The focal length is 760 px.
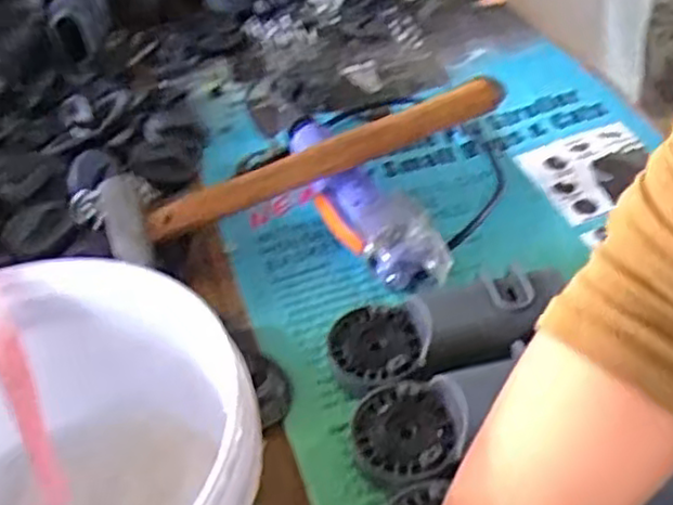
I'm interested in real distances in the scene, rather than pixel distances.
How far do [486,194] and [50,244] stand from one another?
0.348m

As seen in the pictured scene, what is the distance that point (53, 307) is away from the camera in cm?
36.3

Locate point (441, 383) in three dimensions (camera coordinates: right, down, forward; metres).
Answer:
(0.063, 0.079, 0.459)

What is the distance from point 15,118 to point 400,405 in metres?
0.464

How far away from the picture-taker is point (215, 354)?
336 mm

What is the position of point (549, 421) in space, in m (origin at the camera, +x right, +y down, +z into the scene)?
(0.081, 0.064, 0.287)

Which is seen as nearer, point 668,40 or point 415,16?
point 415,16

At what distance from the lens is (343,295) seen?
56.4 cm

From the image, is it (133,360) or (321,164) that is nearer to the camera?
(133,360)

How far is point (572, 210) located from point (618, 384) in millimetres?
351

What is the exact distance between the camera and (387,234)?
1.781 feet

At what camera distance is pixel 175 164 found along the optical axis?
674mm

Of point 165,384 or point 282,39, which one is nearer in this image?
point 165,384

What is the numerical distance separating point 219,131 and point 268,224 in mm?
142

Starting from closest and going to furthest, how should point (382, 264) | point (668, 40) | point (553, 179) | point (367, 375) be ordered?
1. point (367, 375)
2. point (382, 264)
3. point (553, 179)
4. point (668, 40)

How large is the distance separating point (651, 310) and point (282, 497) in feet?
0.820

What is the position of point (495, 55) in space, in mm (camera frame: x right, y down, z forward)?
(164, -203, 786)

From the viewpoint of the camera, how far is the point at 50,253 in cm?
57.6

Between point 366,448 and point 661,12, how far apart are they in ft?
6.481

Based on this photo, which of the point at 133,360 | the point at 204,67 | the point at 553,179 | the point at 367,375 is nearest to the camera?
the point at 133,360

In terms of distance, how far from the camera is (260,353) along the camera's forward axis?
1.694ft

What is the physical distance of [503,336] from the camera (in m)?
0.488

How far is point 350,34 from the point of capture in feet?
2.762
